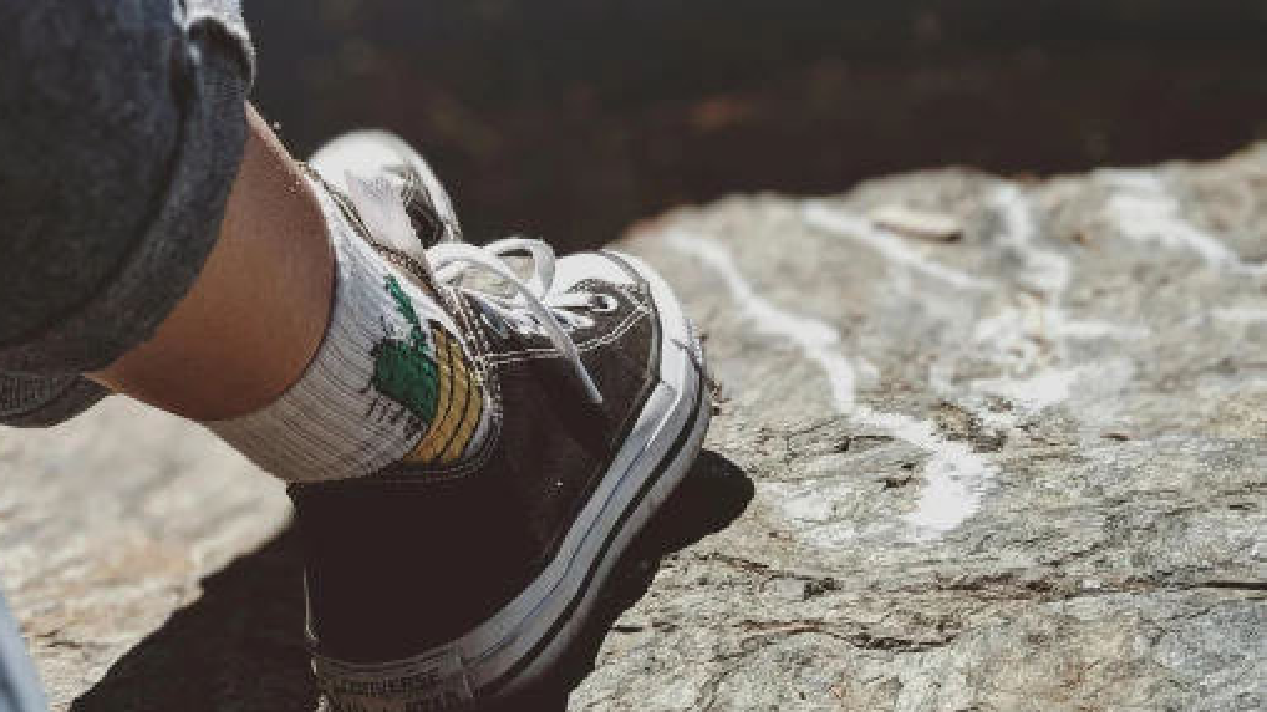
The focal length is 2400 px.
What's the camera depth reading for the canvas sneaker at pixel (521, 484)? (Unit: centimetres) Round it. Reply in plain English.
Around 97 cm.
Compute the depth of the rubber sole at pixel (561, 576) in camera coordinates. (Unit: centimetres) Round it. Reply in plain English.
I'd estimate 97 cm.
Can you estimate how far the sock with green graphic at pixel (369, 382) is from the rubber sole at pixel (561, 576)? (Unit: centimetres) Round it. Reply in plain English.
13 cm
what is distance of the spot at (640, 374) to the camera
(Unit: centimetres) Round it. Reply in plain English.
104 cm from the camera.
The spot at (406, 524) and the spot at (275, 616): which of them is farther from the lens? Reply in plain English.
Farther: the spot at (275, 616)
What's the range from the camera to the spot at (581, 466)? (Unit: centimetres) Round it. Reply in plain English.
Estimated at 99 cm.
